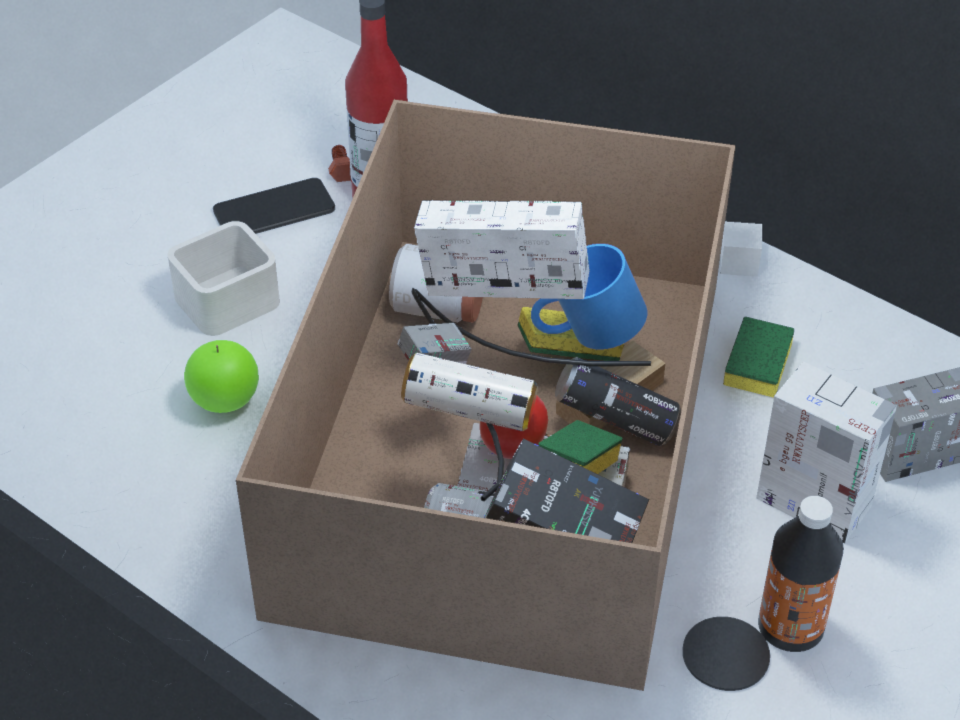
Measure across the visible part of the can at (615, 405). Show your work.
Physical size ≈ 5.2 cm
Edge pixels: (608, 423), (627, 380)
Size in pixels = √((627 - 608)² + (423 - 380)²) = 47 px
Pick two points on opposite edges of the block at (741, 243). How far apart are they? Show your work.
Physical size ≈ 6.3 cm
Edge pixels: (739, 274), (743, 223)
Size in pixels = √((743 - 739)² + (274 - 223)²) = 51 px
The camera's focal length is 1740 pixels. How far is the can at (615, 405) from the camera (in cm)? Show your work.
Depth = focal length · physical size / size in pixels = 1740 · 5.2 / 47 = 192.5 cm
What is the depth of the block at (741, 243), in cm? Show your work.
Depth = focal length · physical size / size in pixels = 1740 · 6.3 / 51 = 214.9 cm
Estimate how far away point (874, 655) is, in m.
1.753
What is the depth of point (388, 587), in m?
1.693
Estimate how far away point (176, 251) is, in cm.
207.7
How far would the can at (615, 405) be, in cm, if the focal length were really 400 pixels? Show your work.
Depth = focal length · physical size / size in pixels = 400 · 5.2 / 47 = 44.3 cm
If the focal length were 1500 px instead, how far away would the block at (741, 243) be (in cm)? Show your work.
Depth = focal length · physical size / size in pixels = 1500 · 6.3 / 51 = 185.3 cm
